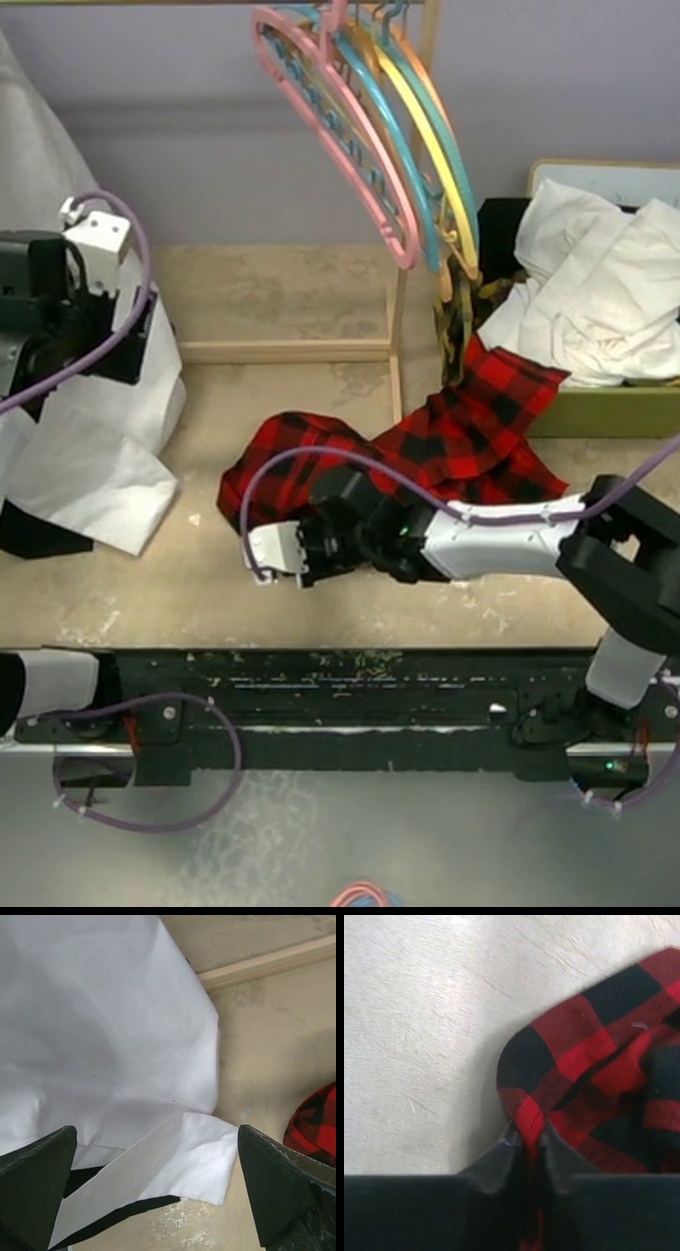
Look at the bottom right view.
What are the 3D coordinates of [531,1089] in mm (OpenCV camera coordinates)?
(9, 3, 137)

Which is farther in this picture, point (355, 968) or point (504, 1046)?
point (504, 1046)

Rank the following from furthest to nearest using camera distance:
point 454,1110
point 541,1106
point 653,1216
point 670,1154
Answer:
point 454,1110, point 541,1106, point 670,1154, point 653,1216

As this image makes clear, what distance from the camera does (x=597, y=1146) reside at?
139 millimetres

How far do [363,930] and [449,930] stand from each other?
38mm

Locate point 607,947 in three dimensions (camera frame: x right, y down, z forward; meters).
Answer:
(0.057, -0.081, 0.174)

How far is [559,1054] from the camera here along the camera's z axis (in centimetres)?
14.9

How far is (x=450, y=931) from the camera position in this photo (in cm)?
14.7

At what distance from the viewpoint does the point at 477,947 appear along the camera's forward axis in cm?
15.2

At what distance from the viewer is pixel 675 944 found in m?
0.19

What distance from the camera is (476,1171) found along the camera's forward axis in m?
0.08

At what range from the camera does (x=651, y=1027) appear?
148 millimetres

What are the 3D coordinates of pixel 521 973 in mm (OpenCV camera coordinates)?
(5, -59, 160)

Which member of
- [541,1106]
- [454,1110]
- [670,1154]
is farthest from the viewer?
[454,1110]

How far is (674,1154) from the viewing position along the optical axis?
0.11m

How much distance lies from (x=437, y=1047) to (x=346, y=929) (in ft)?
0.21

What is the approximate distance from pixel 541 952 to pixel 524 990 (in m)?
0.02

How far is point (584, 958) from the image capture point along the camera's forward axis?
17.0 centimetres

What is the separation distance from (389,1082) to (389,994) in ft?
0.14

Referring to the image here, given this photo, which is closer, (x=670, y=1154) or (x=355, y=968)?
(x=670, y=1154)

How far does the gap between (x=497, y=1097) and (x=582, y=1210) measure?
135mm

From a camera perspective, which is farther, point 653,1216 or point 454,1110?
point 454,1110
